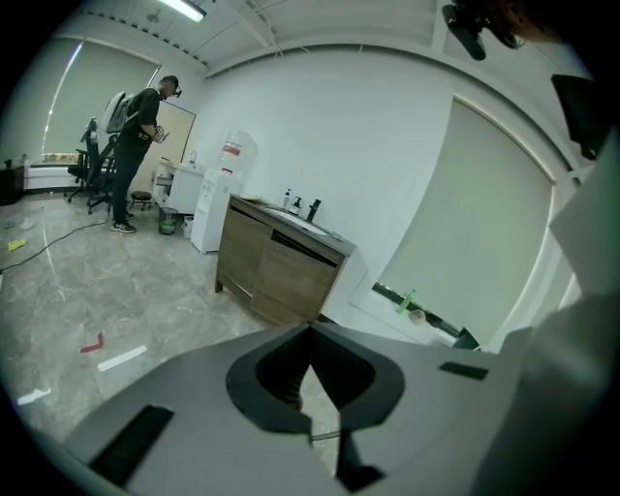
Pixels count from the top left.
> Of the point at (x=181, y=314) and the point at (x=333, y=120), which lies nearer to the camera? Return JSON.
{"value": "point at (x=181, y=314)"}
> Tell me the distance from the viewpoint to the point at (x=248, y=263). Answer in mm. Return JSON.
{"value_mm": 861}
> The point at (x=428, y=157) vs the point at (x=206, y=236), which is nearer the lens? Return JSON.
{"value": "point at (x=428, y=157)"}
